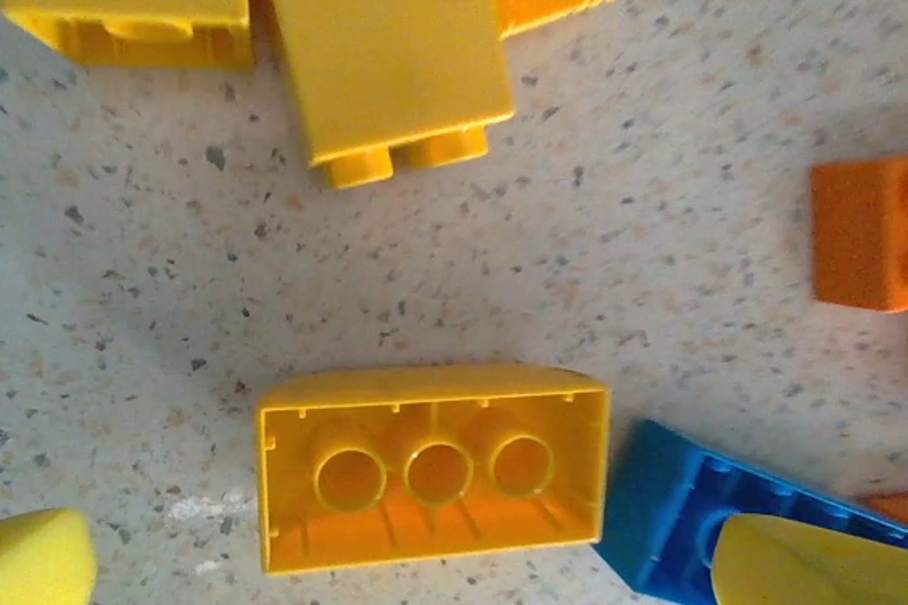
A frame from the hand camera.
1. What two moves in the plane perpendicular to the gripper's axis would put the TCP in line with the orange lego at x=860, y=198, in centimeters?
9.6 cm to the right, 3.5 cm up.
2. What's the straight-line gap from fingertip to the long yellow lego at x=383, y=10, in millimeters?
Roughly 77 mm.
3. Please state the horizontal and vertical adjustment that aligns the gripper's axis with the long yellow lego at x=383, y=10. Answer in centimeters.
0.3 cm to the left, 7.1 cm up.
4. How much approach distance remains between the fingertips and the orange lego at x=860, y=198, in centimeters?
Roughly 6.1 cm.
